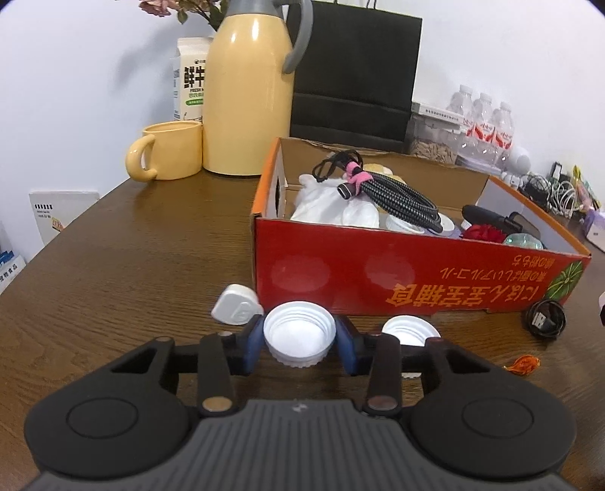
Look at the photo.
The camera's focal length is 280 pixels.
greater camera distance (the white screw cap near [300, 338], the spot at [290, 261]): the spot at [290, 261]
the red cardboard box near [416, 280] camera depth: 0.169 m
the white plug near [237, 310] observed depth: 0.165 m
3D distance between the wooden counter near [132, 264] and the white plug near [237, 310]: 0.118 m
